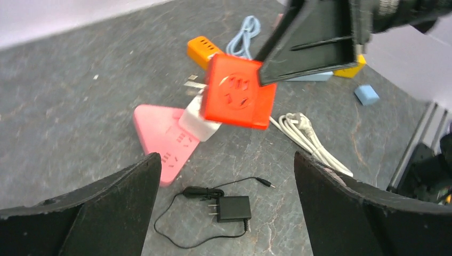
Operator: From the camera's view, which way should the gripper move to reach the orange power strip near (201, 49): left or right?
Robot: Left.
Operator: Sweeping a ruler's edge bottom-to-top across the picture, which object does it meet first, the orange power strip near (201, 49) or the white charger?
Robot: The white charger.
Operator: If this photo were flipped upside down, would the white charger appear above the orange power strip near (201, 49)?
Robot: Yes.
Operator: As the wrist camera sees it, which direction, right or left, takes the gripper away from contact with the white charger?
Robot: Right.
